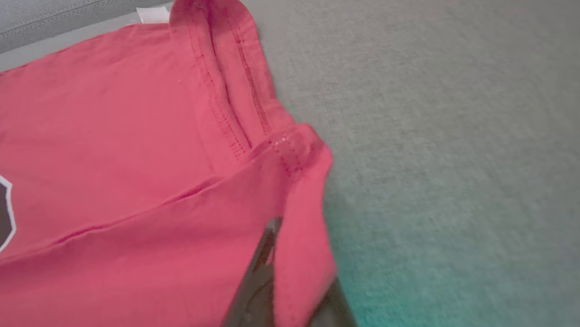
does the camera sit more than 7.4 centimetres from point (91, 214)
yes
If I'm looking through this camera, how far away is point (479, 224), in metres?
0.120 metres
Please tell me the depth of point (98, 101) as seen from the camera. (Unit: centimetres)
20.2 centimetres
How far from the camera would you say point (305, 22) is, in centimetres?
22.6 centimetres
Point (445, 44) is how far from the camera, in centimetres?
19.2 centimetres
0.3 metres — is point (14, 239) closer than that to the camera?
yes
